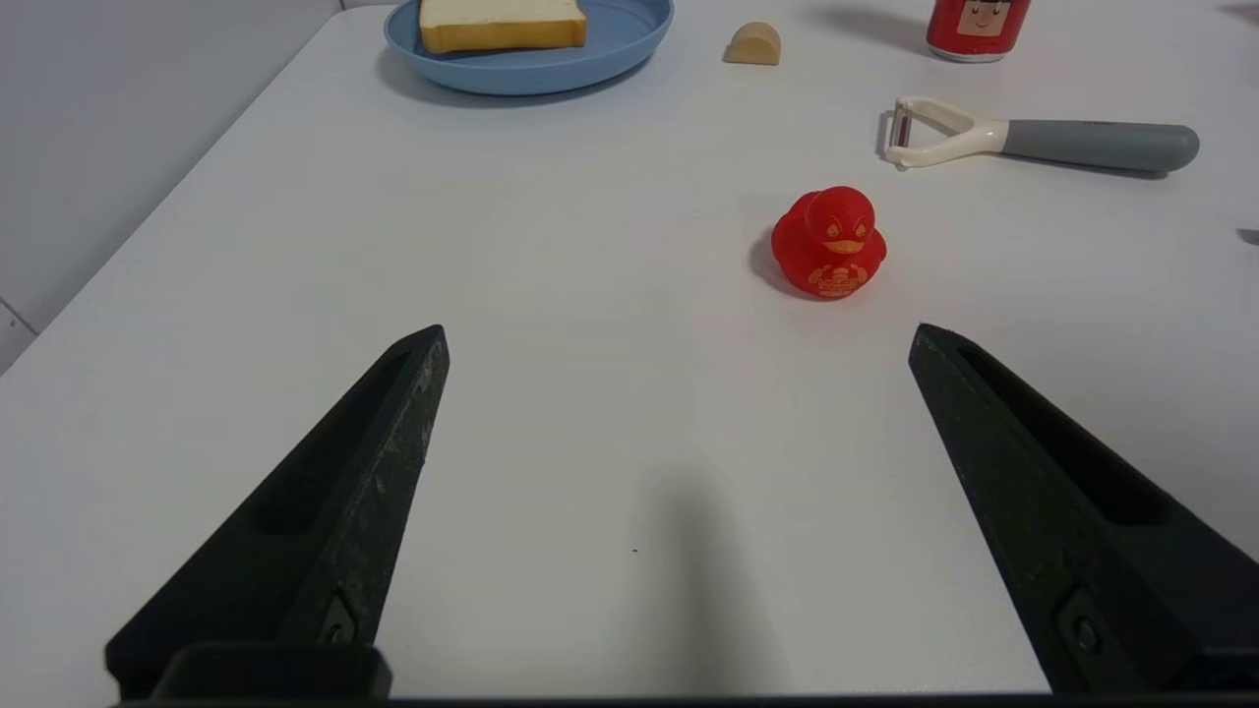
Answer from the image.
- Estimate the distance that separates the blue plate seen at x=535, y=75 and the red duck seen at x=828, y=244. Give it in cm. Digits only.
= 23.1
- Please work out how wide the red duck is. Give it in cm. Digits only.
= 4.0
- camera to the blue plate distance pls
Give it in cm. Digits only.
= 38.0
